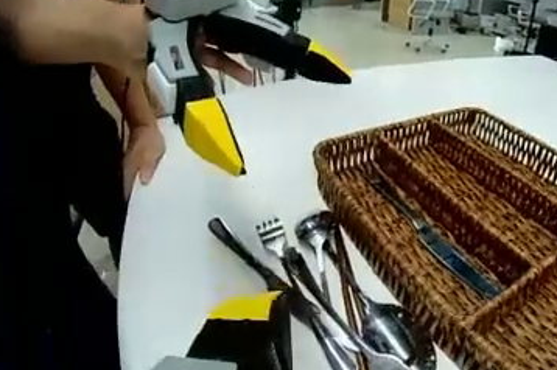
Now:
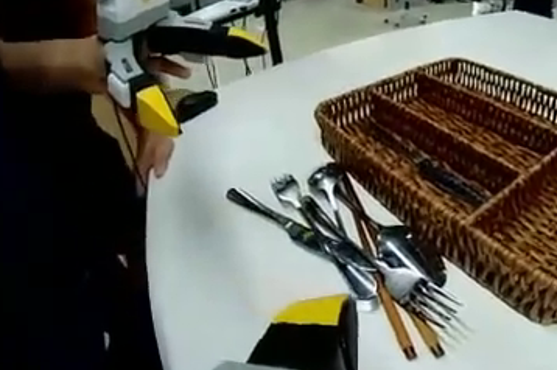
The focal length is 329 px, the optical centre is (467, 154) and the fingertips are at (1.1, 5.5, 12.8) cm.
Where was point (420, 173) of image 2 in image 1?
[420, 241]
